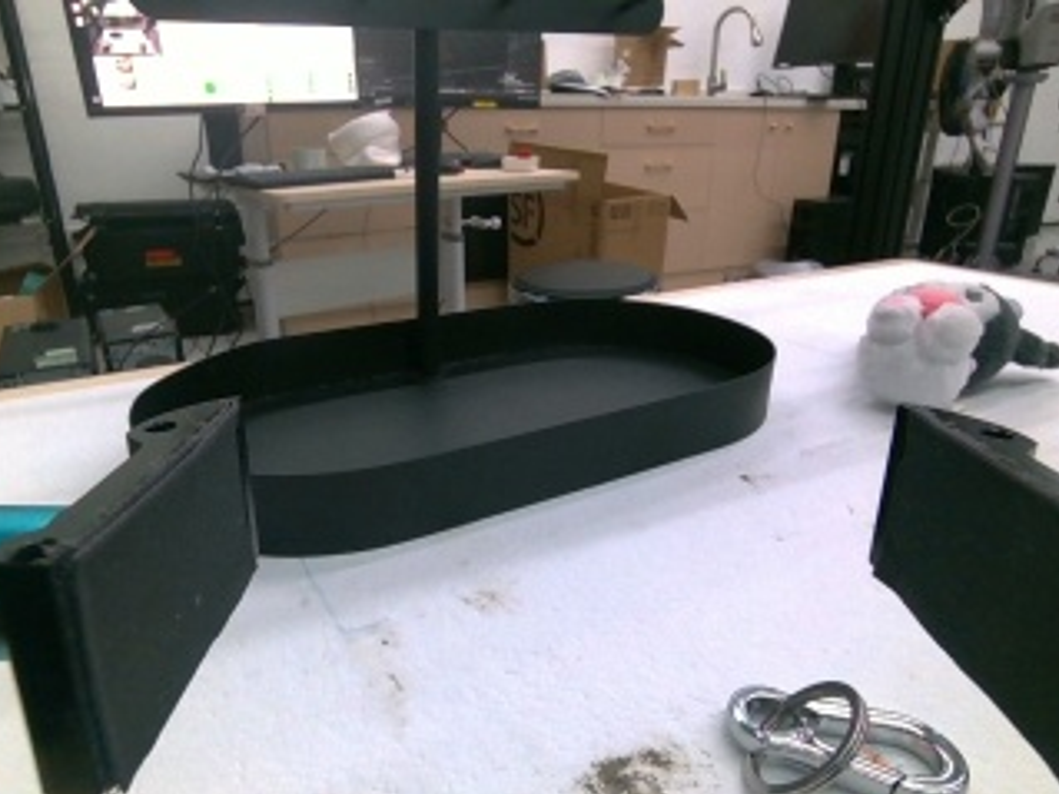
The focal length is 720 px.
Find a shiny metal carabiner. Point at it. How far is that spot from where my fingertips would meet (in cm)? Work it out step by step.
Where the fingertips would meet: pixel (553, 446), depth ≈ 11.4 cm
Shiny metal carabiner: pixel (788, 742), depth ≈ 15.8 cm
Ahead = object depth - fingertip depth = 15.8 - 11.4 = 4.4 cm
Right of the fingertips ≈ 5.6 cm
Down from the fingertips ≈ 6.9 cm
Straight-line distance = sqrt(ahead^2 + right^2 + down^2) = sqrt(4.4^2 + 5.6^2 + 6.9^2) = 9.9 cm
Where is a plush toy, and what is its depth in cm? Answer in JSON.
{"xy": [944, 340], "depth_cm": 32.4}
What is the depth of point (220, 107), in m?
1.582
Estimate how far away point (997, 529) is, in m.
0.075
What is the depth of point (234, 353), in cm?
34.2
